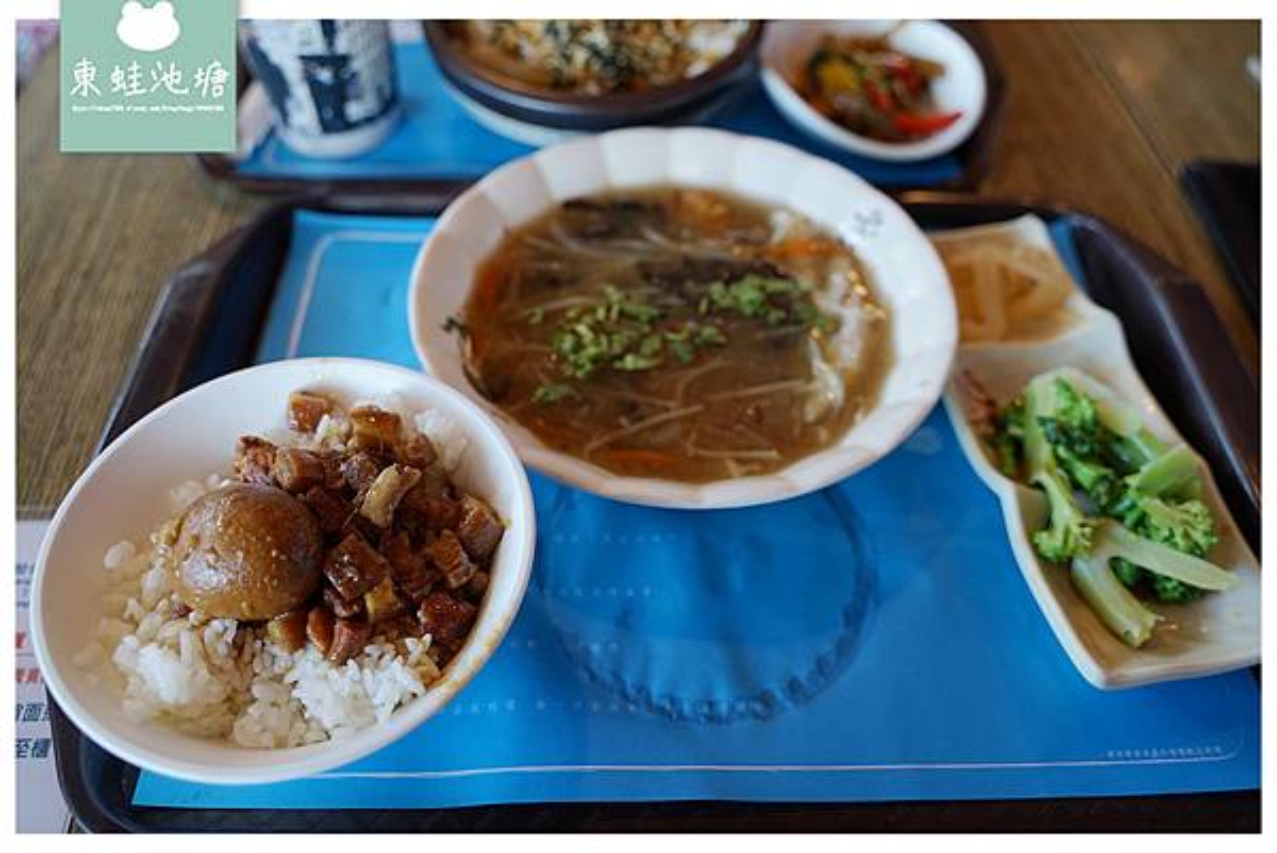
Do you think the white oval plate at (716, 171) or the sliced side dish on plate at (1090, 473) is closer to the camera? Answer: The closer one is the sliced side dish on plate.
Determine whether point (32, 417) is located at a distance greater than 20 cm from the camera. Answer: Yes
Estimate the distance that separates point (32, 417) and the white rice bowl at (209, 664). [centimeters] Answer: That's roughly 16.5 cm.
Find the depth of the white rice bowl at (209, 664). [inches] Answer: 13.6 in from the camera.
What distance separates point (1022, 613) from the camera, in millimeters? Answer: Approximately 424 mm.
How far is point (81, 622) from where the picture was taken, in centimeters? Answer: 35.1 cm, roughly.
